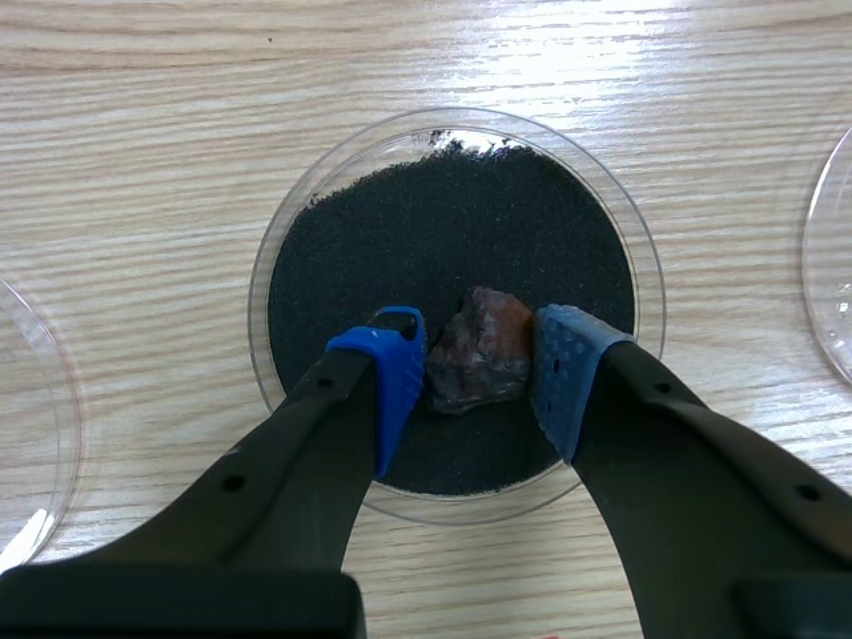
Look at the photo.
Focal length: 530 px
would the dark reddish-brown mineral be more than 0.01 m across
(yes/no)
Yes
